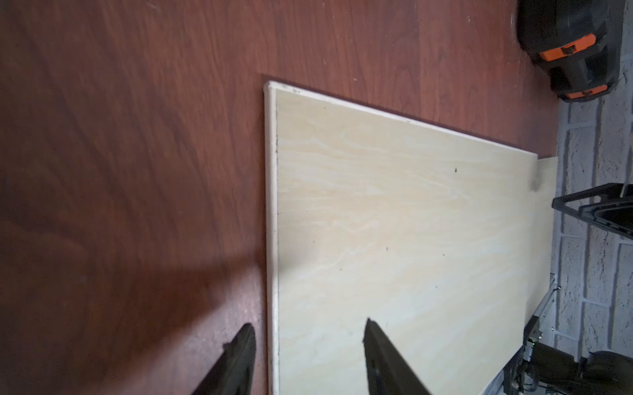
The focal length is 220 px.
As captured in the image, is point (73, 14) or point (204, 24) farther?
point (204, 24)

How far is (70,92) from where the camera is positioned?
7.9cm

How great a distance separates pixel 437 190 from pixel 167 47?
226 millimetres

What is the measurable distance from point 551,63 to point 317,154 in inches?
18.27

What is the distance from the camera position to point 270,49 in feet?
0.39

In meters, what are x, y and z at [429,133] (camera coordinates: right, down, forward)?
(0.109, -0.059, 0.205)

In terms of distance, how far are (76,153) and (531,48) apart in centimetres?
51.2

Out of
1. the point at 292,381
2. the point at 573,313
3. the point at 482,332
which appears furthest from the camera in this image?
the point at 573,313

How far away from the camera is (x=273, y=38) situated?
119 mm

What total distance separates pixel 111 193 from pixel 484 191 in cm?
35.3

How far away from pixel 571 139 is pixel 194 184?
828mm

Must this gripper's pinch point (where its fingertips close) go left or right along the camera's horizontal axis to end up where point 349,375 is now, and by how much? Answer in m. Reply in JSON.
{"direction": "right", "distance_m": 0.028}

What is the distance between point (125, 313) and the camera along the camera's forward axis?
0.09 meters

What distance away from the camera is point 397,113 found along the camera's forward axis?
0.590ft

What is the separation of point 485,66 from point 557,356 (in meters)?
0.51

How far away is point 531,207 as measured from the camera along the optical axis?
399 mm

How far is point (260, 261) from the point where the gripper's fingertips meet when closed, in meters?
0.04

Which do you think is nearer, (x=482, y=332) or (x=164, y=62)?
(x=164, y=62)

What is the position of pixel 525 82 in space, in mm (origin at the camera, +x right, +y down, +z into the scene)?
(345, -181, 356)

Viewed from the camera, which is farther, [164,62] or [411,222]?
[411,222]

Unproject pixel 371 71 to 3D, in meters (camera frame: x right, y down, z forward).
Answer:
(0.044, -0.089, 0.162)

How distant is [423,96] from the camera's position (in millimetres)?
201

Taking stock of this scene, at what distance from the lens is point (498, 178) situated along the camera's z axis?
0.996 feet

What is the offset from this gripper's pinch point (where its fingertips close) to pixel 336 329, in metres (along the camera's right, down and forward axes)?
(0.016, 0.032, 0.057)

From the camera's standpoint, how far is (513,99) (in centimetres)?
32.9

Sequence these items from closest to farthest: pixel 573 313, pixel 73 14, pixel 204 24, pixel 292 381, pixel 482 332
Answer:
pixel 73 14 < pixel 204 24 < pixel 292 381 < pixel 482 332 < pixel 573 313

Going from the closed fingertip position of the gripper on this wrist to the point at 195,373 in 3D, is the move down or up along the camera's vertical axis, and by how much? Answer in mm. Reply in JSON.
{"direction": "down", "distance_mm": 27}
